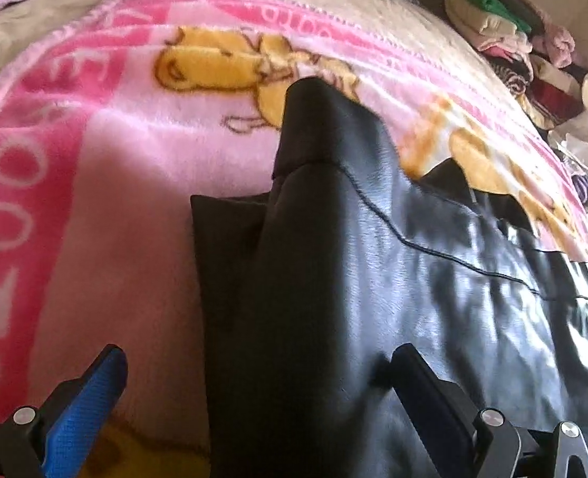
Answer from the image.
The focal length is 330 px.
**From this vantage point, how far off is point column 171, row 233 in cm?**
14.5

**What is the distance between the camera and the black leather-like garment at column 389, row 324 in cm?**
11.2

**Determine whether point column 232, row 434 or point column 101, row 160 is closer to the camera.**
point column 232, row 434

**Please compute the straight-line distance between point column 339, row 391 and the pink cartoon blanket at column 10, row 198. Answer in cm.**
17.7

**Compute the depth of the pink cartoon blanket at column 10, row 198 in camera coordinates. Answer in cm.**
12.1

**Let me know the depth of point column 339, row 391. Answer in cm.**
8.7

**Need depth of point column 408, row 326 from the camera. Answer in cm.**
12.2

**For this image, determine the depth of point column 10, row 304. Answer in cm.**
10.2

